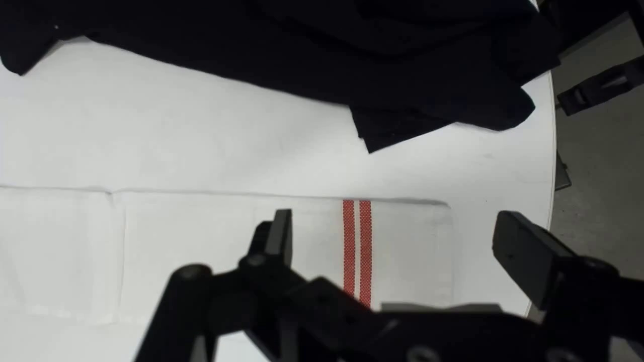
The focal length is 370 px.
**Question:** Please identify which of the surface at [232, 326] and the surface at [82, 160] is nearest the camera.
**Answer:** the surface at [232, 326]

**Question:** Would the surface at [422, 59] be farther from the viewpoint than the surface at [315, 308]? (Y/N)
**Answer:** Y

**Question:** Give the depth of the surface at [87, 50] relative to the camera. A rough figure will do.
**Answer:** 40 cm

